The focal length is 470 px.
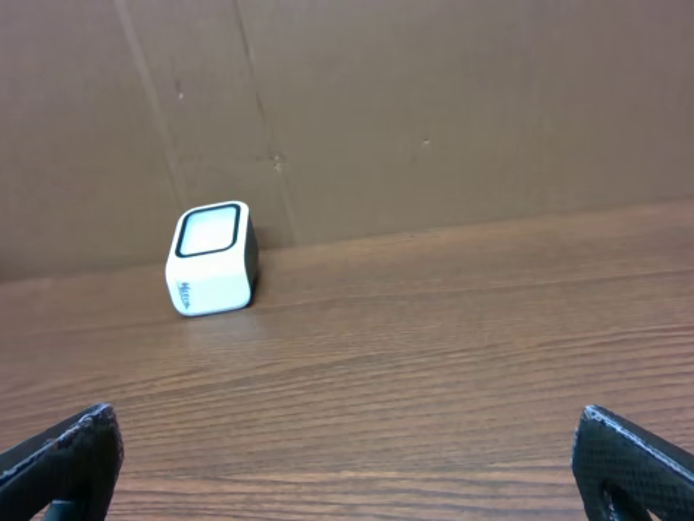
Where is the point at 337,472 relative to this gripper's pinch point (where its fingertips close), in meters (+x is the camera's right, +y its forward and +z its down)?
(-0.005, 0.209, 0.103)

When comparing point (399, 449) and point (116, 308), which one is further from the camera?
point (116, 308)

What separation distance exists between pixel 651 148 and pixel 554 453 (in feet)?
1.387

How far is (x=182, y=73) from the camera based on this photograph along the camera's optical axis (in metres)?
0.568

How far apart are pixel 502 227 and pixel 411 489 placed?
38.1 cm

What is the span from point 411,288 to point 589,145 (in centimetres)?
27.9

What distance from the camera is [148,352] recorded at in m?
0.473

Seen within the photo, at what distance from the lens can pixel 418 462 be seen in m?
0.300

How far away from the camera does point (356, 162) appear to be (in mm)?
592

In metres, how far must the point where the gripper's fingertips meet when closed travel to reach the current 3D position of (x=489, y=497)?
0.218

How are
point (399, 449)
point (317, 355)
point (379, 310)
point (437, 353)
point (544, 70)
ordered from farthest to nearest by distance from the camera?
point (544, 70), point (379, 310), point (317, 355), point (437, 353), point (399, 449)

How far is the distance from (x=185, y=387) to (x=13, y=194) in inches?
18.78

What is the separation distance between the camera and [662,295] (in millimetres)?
405

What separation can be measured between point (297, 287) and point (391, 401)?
222 millimetres

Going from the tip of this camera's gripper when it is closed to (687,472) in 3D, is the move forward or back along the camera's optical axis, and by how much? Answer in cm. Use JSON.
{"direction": "back", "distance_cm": 2.9}

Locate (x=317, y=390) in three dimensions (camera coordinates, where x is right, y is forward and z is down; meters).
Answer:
(-0.024, 0.378, 0.104)

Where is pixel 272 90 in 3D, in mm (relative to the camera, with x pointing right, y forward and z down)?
(-90, 565, -205)

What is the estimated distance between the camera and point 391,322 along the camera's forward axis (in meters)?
0.445

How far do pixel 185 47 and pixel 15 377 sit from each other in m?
0.410

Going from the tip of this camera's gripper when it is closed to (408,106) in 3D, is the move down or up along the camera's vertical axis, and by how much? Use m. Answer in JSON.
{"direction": "up", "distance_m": 0.217}

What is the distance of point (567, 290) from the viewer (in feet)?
1.440

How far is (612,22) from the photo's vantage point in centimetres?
49.2

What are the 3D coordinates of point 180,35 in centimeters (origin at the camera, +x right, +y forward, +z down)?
(-19.7, 54.9, -26.6)

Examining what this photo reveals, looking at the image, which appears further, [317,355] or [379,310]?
[379,310]

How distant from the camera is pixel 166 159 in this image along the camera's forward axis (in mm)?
621

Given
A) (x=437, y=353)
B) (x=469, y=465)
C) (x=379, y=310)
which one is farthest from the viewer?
(x=379, y=310)

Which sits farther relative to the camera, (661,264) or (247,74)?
(247,74)
